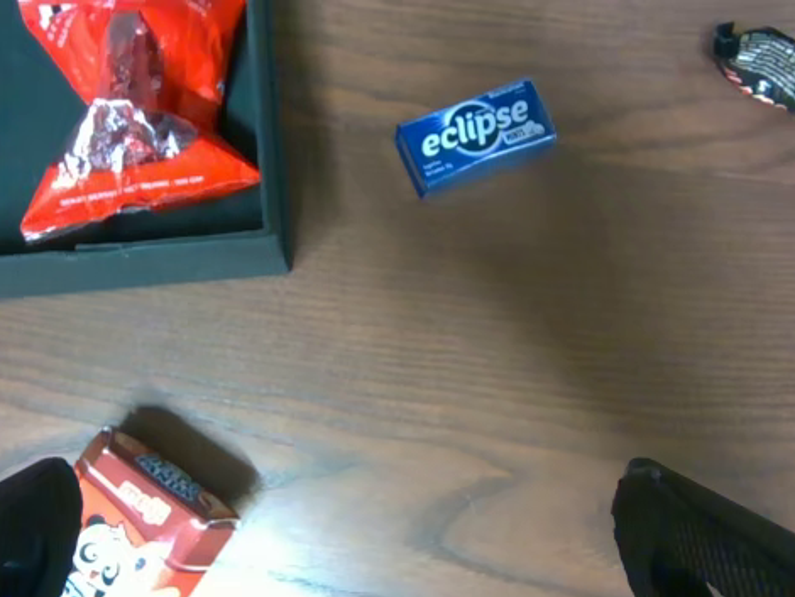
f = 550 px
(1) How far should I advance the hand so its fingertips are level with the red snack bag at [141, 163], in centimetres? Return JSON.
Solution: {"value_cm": 17.6}
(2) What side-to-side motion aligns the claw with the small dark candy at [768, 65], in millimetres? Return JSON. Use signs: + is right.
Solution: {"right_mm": 232}
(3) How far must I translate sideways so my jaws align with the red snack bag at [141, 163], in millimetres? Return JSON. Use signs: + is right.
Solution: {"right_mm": -92}
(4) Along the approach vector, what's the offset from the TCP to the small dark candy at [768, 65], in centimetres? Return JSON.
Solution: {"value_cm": 25.7}
